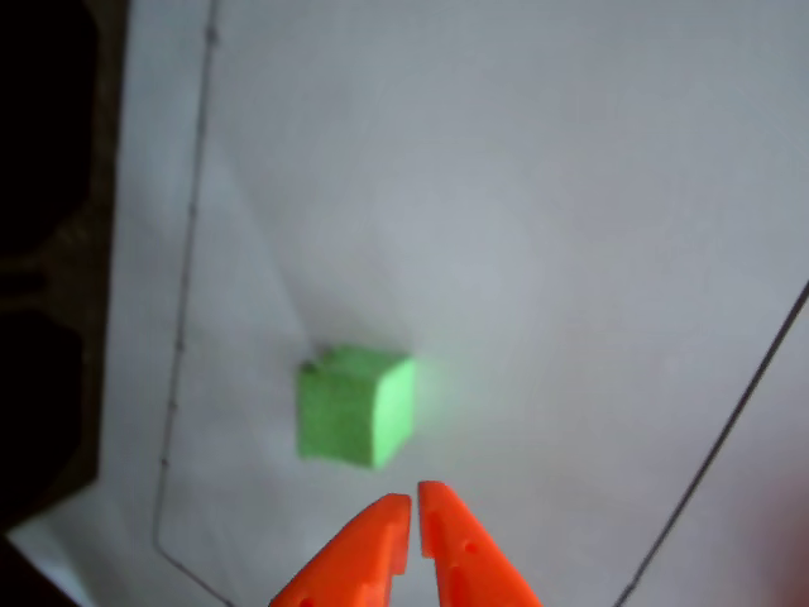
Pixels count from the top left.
<question>What's the actual width across the cube @ (354, 407)?
a. 3.1 centimetres
b. 4.8 centimetres</question>
<answer>b.</answer>
